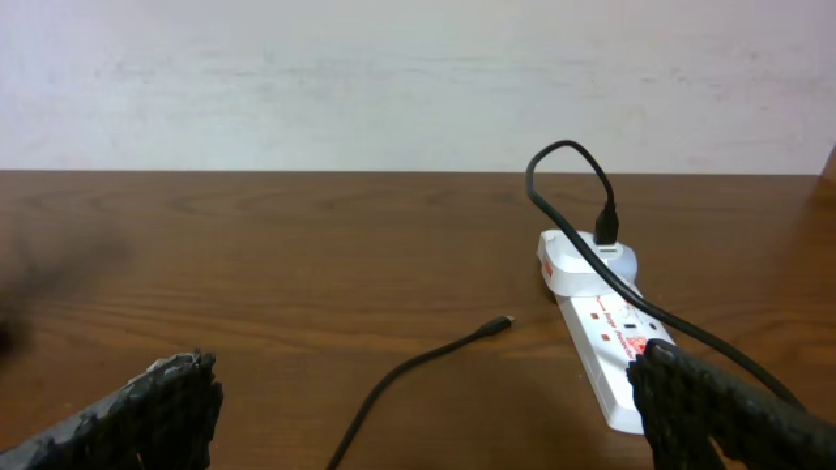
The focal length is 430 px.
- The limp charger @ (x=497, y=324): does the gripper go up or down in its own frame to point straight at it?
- Down
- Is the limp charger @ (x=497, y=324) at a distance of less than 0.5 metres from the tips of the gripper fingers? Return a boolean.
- True
